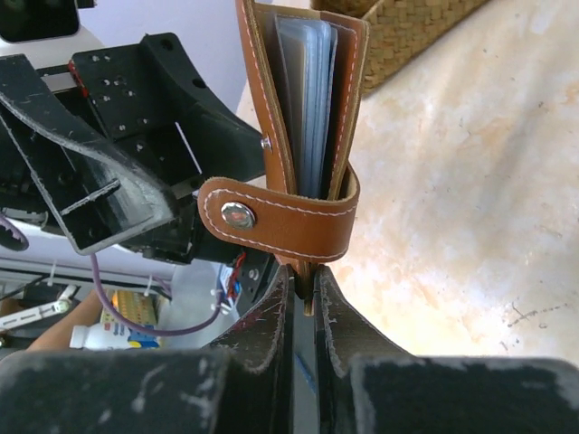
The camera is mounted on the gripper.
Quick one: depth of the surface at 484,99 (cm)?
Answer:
Looks like 24.3 centimeters.
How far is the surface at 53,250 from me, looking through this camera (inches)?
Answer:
It's 29.3 inches away.
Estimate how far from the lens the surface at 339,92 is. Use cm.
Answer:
The surface at 339,92 sits about 11.4 centimeters away.
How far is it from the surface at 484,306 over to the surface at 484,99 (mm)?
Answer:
That's roughly 131 millimeters.
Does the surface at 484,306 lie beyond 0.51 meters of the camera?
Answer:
No
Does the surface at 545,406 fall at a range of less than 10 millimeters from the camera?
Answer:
No
